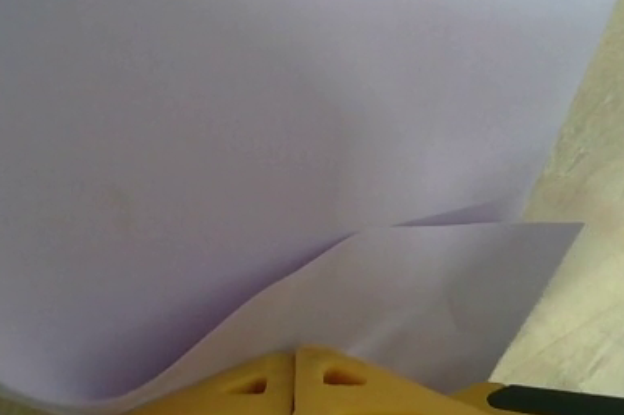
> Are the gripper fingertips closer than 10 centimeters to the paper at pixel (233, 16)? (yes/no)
yes
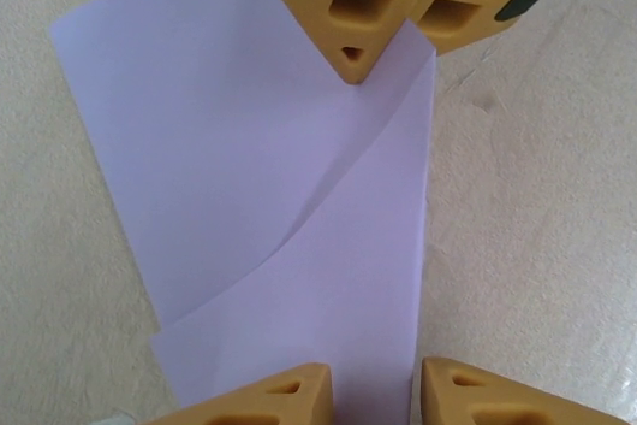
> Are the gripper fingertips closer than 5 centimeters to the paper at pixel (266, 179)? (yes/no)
no
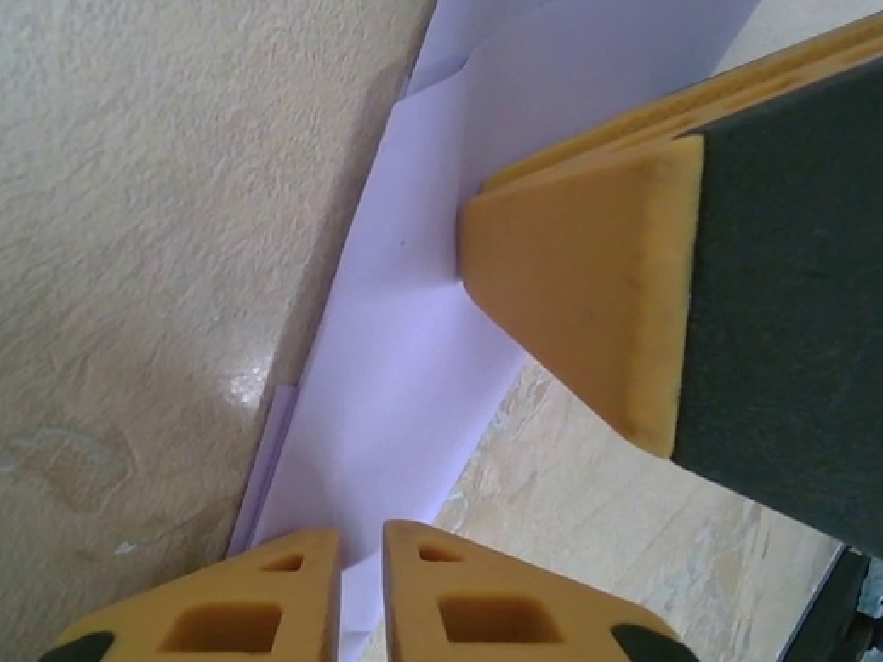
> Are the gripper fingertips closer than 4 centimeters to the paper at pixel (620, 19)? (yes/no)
no
